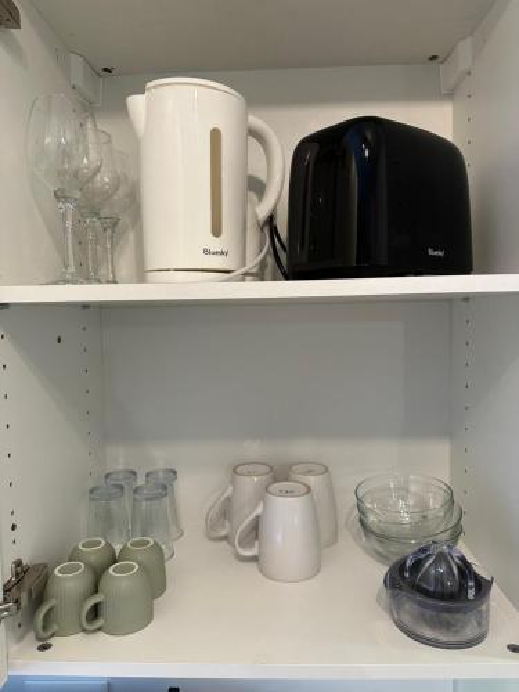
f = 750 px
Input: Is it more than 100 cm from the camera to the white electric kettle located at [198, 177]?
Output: no
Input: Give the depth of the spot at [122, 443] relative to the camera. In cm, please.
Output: 106.2 cm, roughly.
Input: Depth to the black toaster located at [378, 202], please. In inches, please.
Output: It's 31.4 in away.
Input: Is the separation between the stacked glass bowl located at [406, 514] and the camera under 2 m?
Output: yes
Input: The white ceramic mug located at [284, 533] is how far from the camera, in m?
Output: It's about 0.888 m away.
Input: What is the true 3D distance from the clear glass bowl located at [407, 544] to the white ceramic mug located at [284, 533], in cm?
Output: I'd say 15.6 cm.
